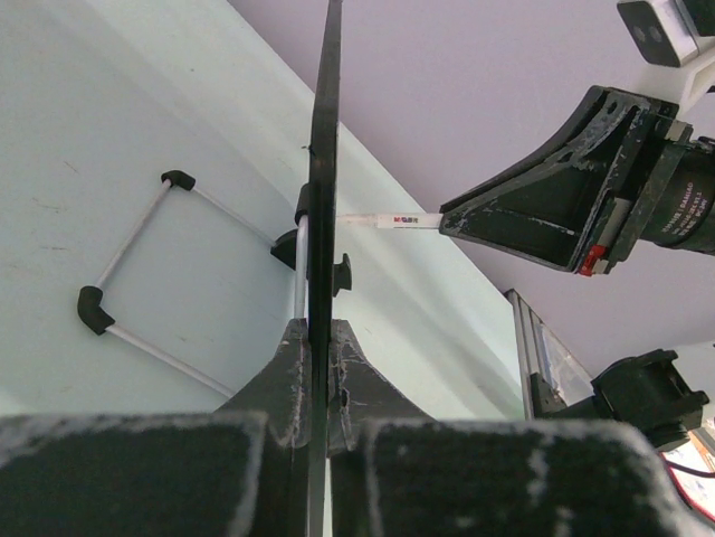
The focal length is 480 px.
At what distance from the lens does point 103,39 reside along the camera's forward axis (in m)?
0.391

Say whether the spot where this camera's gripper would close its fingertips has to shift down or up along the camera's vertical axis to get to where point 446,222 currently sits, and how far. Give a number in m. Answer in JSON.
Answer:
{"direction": "up", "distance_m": 0.048}

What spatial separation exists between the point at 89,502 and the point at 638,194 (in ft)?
0.955

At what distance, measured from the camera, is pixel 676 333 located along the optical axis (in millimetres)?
812

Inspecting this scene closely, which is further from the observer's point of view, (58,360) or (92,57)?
(92,57)

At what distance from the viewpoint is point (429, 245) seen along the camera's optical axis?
676 mm

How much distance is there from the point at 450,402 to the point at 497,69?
468 millimetres

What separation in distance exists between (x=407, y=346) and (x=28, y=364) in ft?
1.064

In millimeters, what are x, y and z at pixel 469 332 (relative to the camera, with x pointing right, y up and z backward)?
(135, -78, -594)

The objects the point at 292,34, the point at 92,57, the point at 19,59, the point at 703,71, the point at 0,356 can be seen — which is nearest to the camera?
the point at 0,356

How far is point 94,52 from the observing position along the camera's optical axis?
1.221 ft

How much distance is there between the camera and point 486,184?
309 millimetres

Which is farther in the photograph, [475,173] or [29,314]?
[475,173]

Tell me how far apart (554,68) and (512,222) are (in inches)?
18.52

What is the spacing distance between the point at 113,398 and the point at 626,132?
29.0 centimetres

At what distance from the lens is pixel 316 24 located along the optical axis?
69.5cm

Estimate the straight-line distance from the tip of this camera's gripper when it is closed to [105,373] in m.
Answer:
0.140

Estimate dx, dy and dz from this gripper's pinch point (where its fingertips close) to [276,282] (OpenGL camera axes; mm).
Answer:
(-53, 8, -220)

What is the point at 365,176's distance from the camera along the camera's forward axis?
0.654 m

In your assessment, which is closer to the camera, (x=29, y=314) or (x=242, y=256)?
(x=29, y=314)

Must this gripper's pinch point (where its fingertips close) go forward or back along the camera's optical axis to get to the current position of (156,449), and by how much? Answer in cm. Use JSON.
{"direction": "back", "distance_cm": 11.7}

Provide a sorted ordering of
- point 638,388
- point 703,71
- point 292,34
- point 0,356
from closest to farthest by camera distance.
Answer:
1. point 0,356
2. point 703,71
3. point 638,388
4. point 292,34

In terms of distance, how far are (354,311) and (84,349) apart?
0.242 m

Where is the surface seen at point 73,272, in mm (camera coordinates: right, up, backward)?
(-151, -2, -245)

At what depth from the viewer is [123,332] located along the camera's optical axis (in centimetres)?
24.3

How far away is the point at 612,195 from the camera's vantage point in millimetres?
269

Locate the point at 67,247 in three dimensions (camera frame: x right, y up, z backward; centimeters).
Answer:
(-15.8, 1.1, -25.1)
